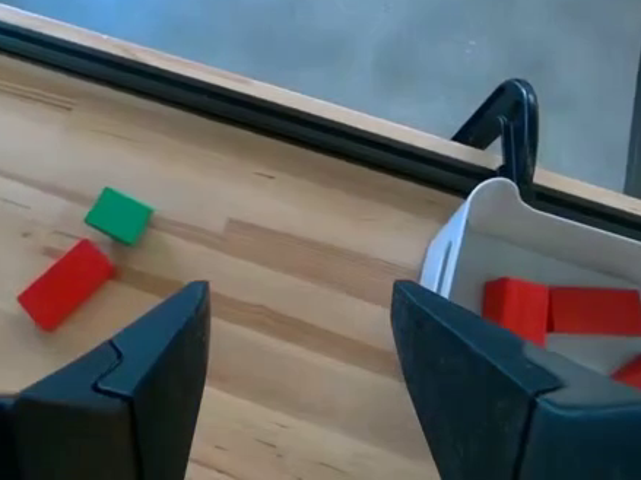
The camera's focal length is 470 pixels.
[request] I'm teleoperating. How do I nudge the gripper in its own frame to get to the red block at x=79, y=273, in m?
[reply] Measured from the fingertips in gripper coordinates, the red block at x=79, y=273 lies 0.136 m left, 0.093 m down and 0.193 m forward.
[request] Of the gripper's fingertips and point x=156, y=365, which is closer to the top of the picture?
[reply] The gripper's fingertips are closer to the top edge than point x=156, y=365.
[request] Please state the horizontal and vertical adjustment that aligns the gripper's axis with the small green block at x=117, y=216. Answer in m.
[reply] The alignment correction needed for the small green block at x=117, y=216 in the tool frame is 0.111 m left and 0.058 m down.
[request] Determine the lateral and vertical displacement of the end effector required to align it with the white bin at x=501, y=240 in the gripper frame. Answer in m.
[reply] To center the white bin at x=501, y=240 on the tool axis, the gripper moves 0.164 m right and 0.079 m down.
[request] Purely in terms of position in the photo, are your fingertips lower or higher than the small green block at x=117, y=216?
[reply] The fingertips are lower in the photo.
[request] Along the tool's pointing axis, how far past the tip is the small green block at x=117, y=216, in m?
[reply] The approach depth from the fingertips to the small green block at x=117, y=216 is about 0.211 m.
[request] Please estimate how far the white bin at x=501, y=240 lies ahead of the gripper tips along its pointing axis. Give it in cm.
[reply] The forward distance from the fingertips along the gripper's axis to the white bin at x=501, y=240 is 22.0 cm.
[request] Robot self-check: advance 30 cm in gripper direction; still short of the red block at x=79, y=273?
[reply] No
